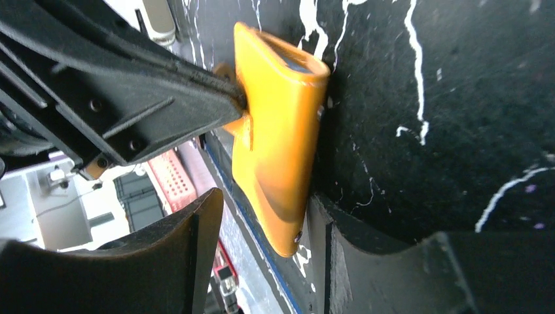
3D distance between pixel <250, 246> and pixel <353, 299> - 29.5 cm.
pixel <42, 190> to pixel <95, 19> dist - 96.4 cm.
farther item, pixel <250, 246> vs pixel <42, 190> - Pixel <42, 190>.
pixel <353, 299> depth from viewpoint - 6.4 cm.
